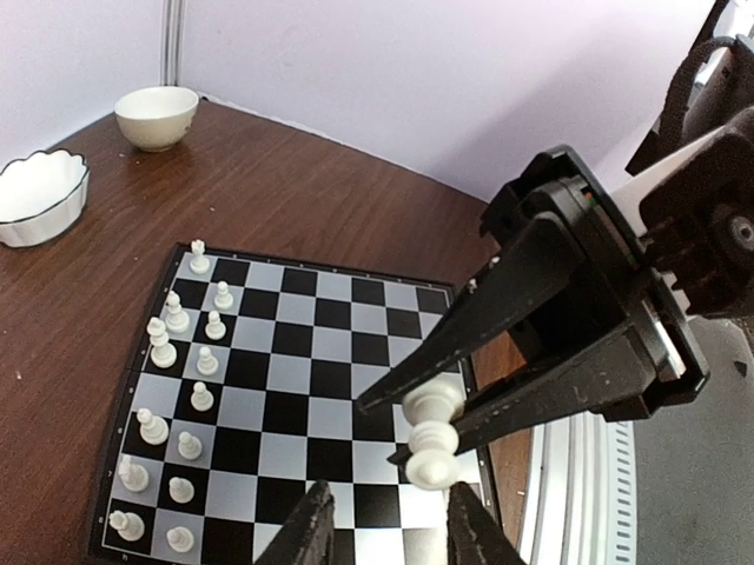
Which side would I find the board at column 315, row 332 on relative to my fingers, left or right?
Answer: left
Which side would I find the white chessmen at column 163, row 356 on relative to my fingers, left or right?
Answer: left
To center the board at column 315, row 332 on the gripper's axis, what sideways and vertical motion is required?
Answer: left by 62 mm, then down by 72 mm
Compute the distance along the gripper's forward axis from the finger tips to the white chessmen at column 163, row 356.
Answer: 147 mm
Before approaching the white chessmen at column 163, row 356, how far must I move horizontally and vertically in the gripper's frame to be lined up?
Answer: left by 164 mm, then down by 58 mm
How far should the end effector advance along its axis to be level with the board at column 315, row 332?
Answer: 211 mm
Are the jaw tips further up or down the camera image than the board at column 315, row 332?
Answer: down
